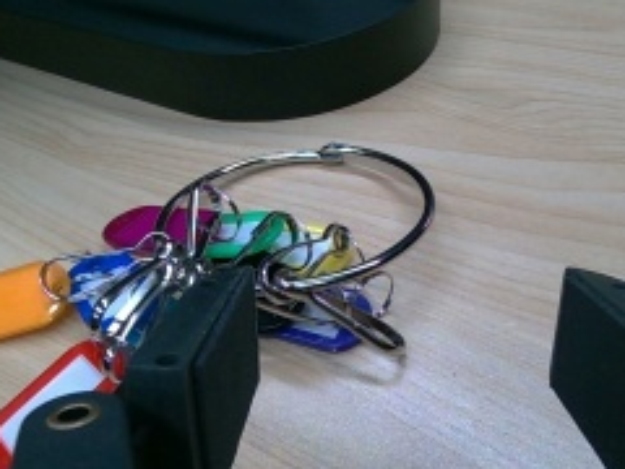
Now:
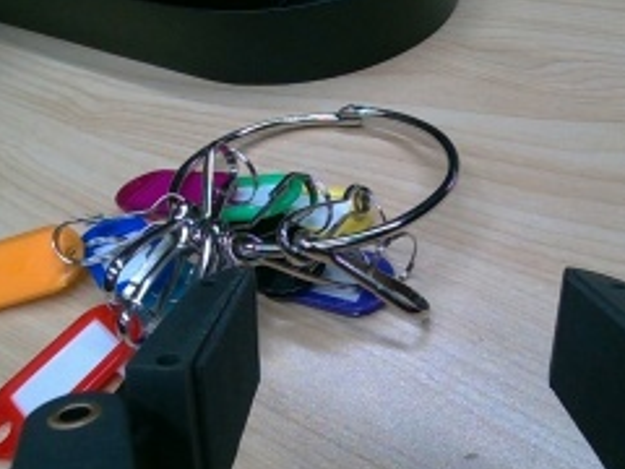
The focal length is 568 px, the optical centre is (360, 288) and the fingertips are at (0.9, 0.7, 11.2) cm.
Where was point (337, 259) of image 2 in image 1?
[316, 298]
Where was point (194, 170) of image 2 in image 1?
[179, 207]
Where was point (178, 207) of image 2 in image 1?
[163, 245]
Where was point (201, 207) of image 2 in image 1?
[186, 245]
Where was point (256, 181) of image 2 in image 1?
[239, 218]
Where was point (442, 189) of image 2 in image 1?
[420, 226]
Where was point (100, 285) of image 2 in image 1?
[85, 321]
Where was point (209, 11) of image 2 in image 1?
[197, 52]
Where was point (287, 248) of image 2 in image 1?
[267, 288]
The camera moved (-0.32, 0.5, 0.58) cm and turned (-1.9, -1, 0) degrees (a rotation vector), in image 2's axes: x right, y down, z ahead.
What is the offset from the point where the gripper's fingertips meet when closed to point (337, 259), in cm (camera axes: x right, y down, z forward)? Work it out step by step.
Match in image 1: (316, 298)
Lens distortion: small
With the camera's turn undone = (316, 298) rotated by (1.9, 1, 0) degrees = (326, 279)
Disparity in y = 279 − 259 = 20 px
Pixels from centre = 279 − 288 = -9 px
Depth = (focal length × move down − pixels from centre × move ahead) ÷ disparity = (568 × 0.5 − (-9) × 0.58) ÷ 20 = (284 − (-5.22)) ÷ 20 = 289.22 ÷ 20 = 14.5 cm
Right of the camera = (x − centre x) × depth ÷ focal length = (337 − 360) × 14.5 ÷ 568 = -0.6 cm
Down from the camera = (y − centre y) × depth ÷ focal length = (259 − 288) × 14.5 ÷ 568 = -0.7 cm
Offset = (right, down, depth) − fingertips = (-0.6, -0.7, 14.5) − (0.9, 0.7, 11.2) = (-1.5, -1.4, 3.3) cm
If I closed now, would that point be between the fingertips? no
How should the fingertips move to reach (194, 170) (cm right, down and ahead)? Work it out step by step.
Match in image 1: (179, 207)
Lens distortion: small
With the camera's turn undone = (179, 207) rotated by (1.9, 1, 0) degrees = (189, 188)
Disparity in y = 188 − 170 = 18 px
Pixels from centre = 188 − 288 = -100 px
Depth = (focal length × move down − pixels from centre × move ahead) ÷ disparity = (568 × 0.5 − (-100) × 0.58) ÷ 18 = (284 − (-58)) ÷ 18 = 342 ÷ 18 = 19.0 cm
Right of the camera = (x − centre x) × depth ÷ focal length = (194 − 360) × 19.0 ÷ 568 = -5.6 cm
Down from the camera = (y − centre y) × depth ÷ focal length = (170 − 288) × 19.0 ÷ 568 = -3.9 cm
Offset = (right, down, depth) − fingertips = (-5.6, -3.9, 19.0) − (0.9, 0.7, 11.2) = (-6.5, -4.6, 7.8) cm
If I closed now, would that point be between the fingertips? no
